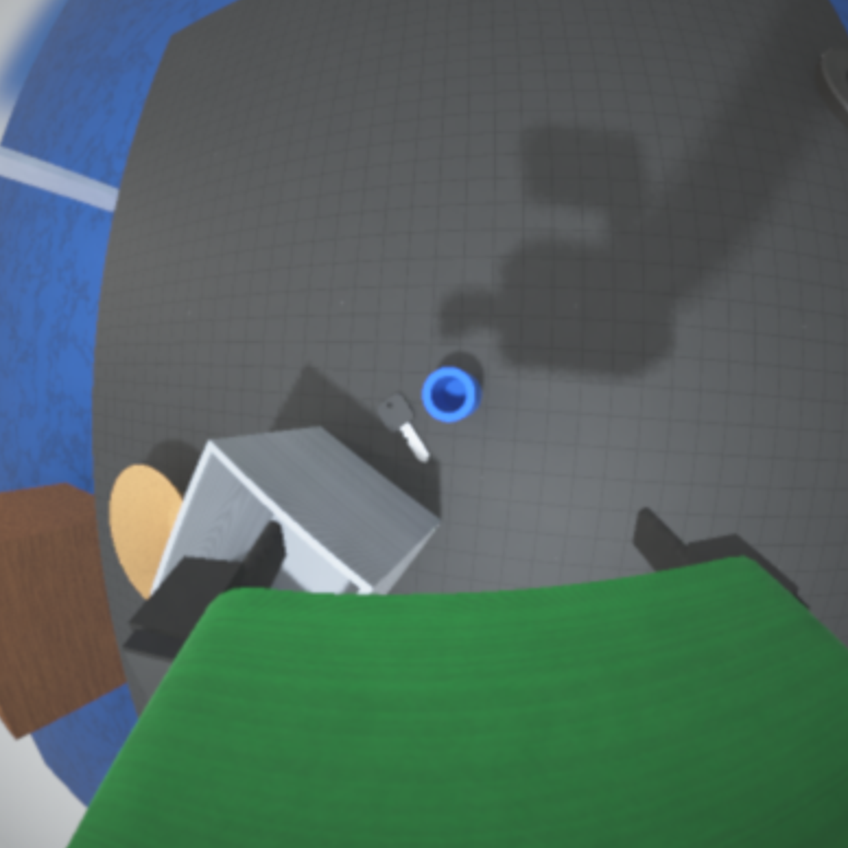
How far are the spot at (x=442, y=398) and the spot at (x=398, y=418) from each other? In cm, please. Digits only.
3.4
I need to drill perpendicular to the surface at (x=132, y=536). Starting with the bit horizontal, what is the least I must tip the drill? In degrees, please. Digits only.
38
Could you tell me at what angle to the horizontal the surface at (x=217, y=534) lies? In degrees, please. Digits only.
90
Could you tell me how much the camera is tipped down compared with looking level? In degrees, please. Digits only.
72
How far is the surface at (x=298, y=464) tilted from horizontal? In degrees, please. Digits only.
90
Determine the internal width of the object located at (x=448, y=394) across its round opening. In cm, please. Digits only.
2.2
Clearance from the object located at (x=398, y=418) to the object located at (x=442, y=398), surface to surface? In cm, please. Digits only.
1.9
